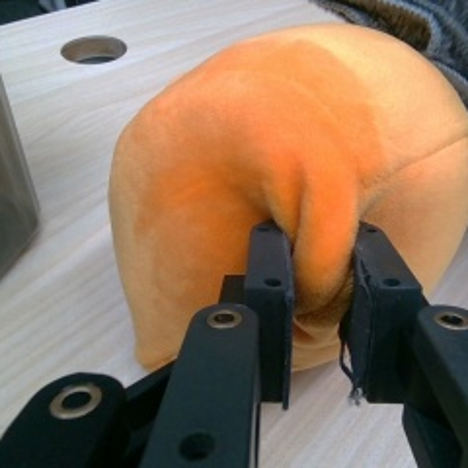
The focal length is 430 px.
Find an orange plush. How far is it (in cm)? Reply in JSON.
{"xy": [309, 135], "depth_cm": 9.3}
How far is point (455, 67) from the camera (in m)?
0.161
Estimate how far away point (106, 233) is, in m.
0.210
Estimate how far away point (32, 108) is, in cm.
27.4
